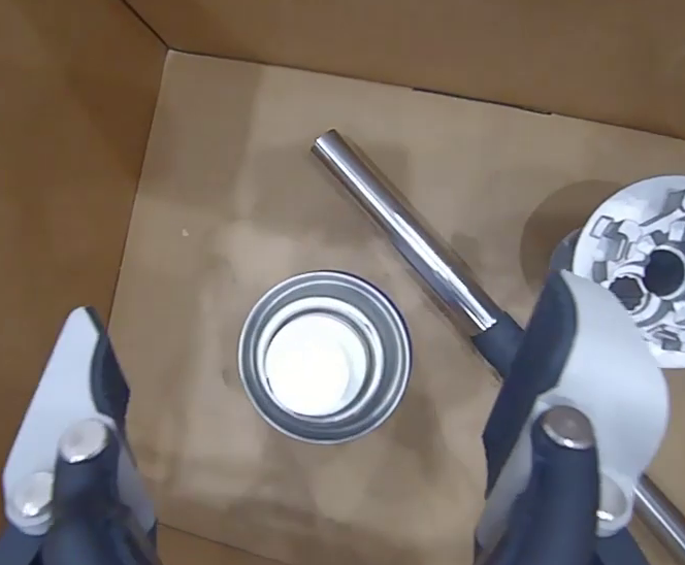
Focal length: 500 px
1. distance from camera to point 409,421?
It's roughly 0.211 metres from the lens.
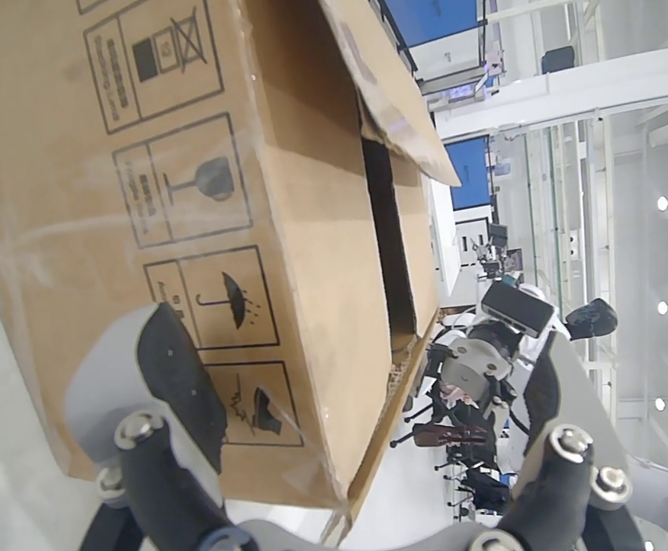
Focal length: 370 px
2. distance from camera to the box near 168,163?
It's roughly 0.113 metres from the lens.
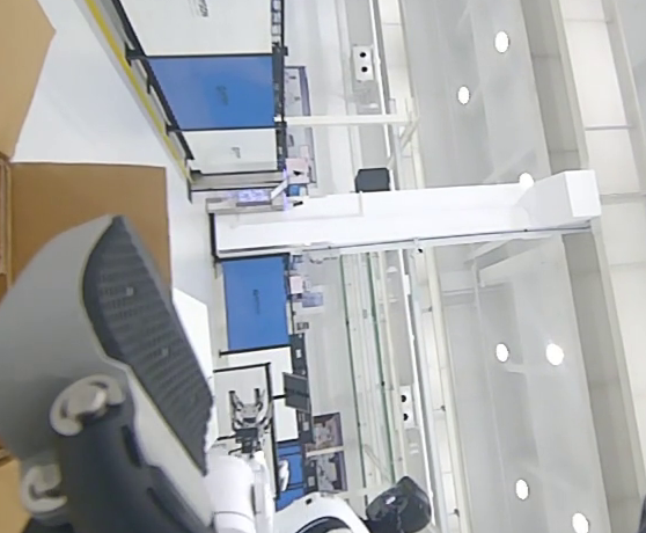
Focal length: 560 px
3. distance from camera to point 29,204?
It's roughly 0.491 metres from the lens.
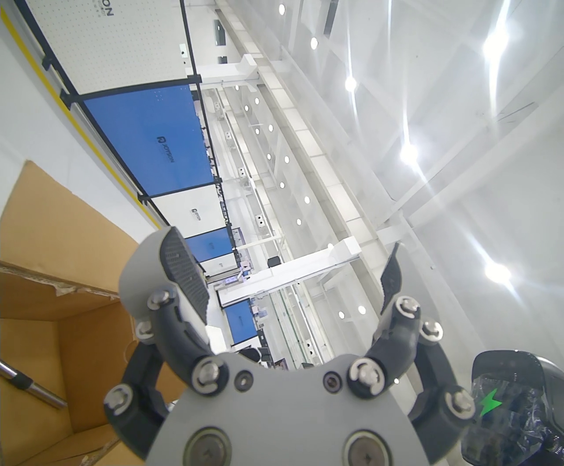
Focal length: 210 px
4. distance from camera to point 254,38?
It's roughly 7.434 metres from the lens.
